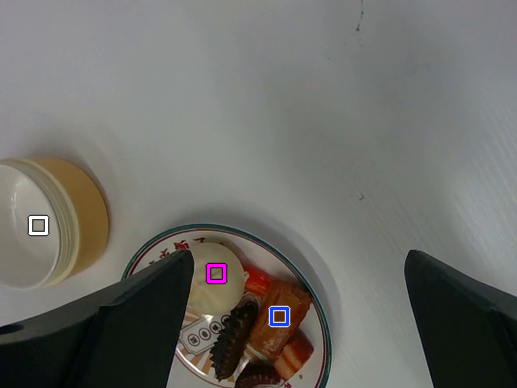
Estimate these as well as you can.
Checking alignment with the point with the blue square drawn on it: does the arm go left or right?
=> Left.
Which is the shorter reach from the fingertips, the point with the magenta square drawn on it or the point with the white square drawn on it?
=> The point with the magenta square drawn on it.
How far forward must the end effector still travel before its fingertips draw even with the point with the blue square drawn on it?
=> Around 4.4 cm.
